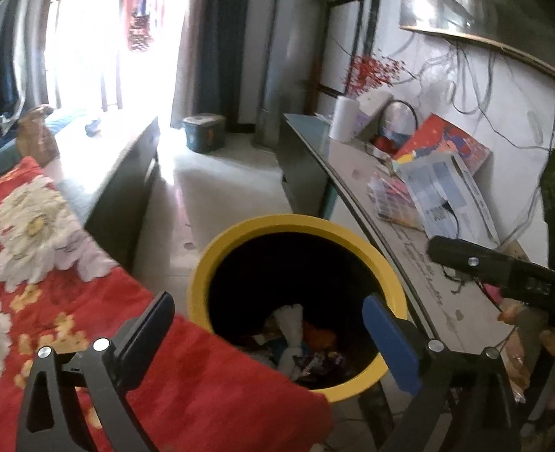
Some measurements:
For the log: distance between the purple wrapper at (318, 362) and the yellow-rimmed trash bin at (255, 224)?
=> 23.6 cm
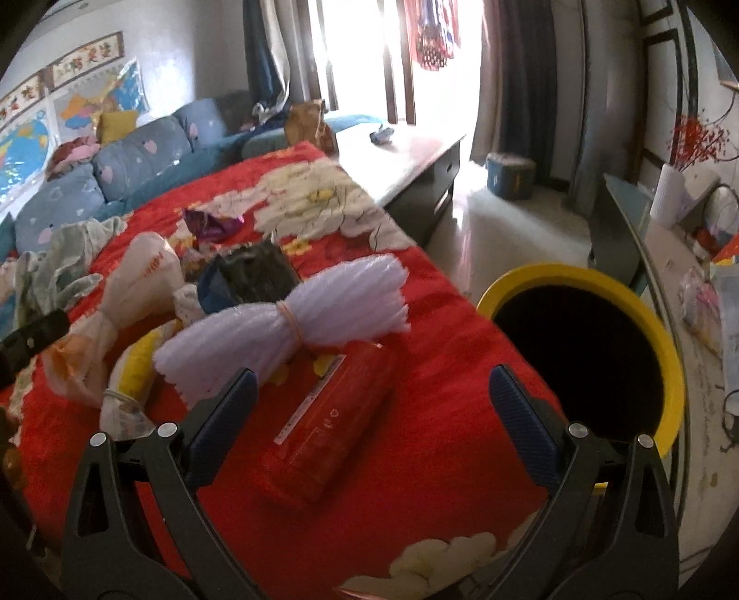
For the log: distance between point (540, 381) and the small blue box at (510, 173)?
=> 169.0 cm
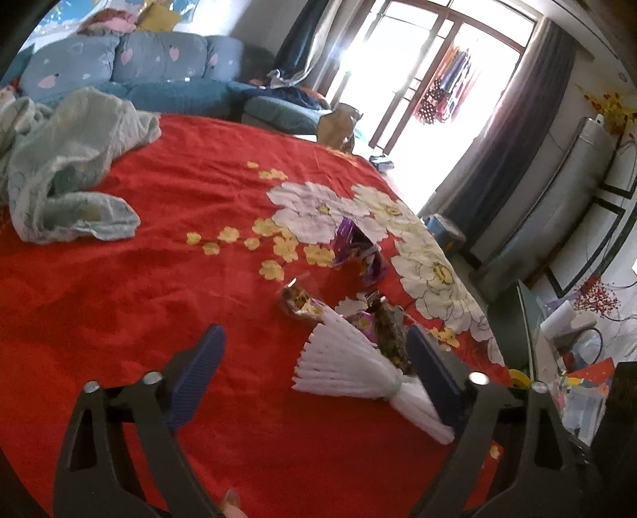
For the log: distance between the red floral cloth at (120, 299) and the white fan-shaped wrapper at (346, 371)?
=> 16.0 cm
